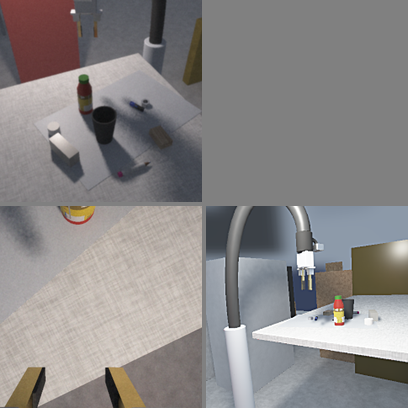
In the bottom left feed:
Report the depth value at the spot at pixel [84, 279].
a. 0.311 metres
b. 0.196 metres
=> a
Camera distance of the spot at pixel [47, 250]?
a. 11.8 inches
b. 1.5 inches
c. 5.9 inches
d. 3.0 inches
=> a
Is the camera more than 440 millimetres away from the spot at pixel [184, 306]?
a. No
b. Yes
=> a
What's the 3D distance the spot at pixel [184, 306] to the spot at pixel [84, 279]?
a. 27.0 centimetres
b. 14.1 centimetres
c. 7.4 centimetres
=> b
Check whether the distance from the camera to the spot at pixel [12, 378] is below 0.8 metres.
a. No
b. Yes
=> b
